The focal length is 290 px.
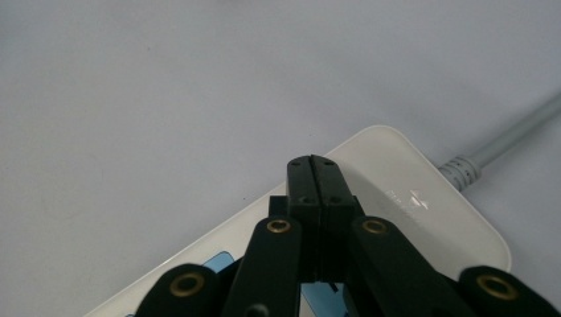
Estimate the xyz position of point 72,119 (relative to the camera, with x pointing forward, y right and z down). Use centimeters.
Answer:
(18.7, -13.7, -2.5)

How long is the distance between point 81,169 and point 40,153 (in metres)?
0.04

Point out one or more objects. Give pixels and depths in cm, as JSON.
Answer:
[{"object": "strip", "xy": [396, 198], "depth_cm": 10.5}]

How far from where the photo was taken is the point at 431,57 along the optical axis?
15.4 centimetres

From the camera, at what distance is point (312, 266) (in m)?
0.08

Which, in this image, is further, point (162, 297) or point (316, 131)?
point (316, 131)

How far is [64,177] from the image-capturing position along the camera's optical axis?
6.77 inches

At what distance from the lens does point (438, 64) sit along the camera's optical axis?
0.499ft

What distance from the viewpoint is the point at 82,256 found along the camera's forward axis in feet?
0.49

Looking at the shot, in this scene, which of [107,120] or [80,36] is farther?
[80,36]

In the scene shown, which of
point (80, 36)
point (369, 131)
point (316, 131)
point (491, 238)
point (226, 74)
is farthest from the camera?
point (80, 36)

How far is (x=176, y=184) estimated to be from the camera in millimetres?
156

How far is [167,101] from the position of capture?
17.8 cm

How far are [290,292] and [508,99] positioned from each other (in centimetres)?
14.9

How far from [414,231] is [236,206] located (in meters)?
0.08

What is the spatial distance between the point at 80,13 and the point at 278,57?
17.5cm

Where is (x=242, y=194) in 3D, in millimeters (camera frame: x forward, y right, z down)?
(146, -19, 19)

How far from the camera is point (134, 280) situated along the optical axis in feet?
0.46
